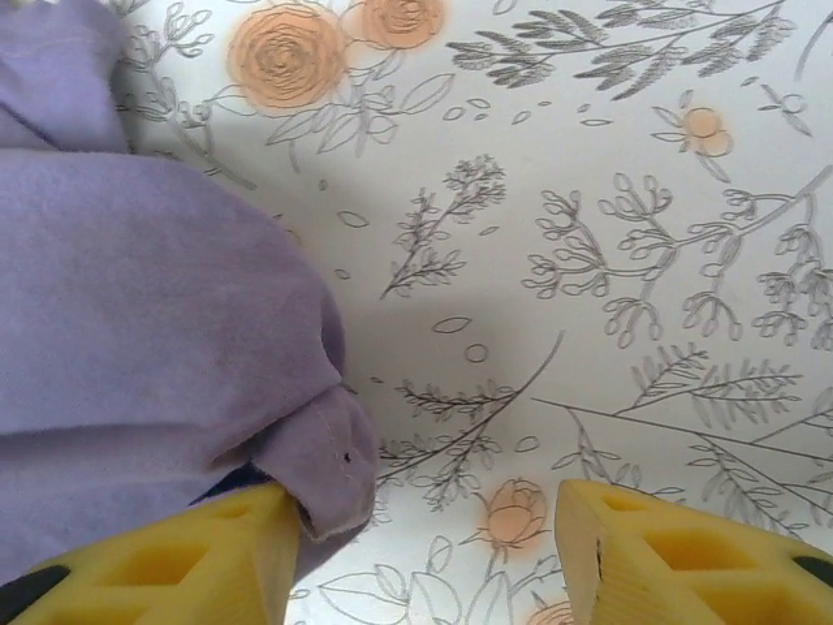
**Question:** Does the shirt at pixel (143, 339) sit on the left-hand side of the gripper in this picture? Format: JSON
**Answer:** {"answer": true}

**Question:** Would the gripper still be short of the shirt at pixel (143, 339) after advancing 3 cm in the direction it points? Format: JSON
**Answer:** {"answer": false}

